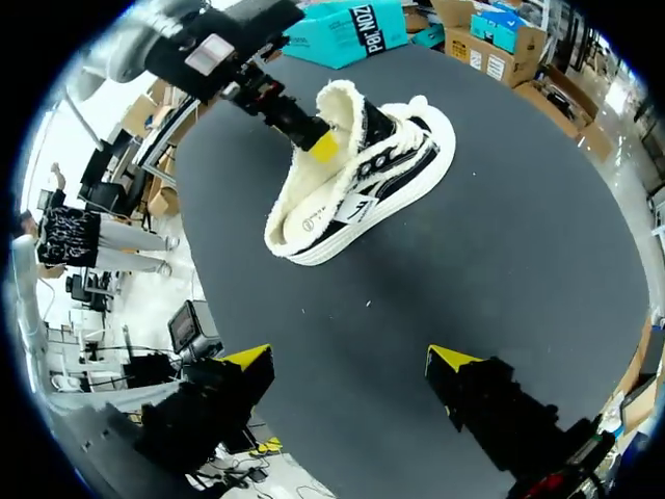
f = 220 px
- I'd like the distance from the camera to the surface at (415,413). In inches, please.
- Maybe 7.5 in.
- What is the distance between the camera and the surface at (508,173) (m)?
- I'd estimate 0.210 m.
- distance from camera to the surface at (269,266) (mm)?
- Looks like 271 mm.
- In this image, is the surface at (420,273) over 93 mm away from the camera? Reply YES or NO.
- YES
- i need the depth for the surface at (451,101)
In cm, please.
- Around 25.2 cm.
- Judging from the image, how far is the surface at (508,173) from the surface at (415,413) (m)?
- Best guess: 0.316 m.
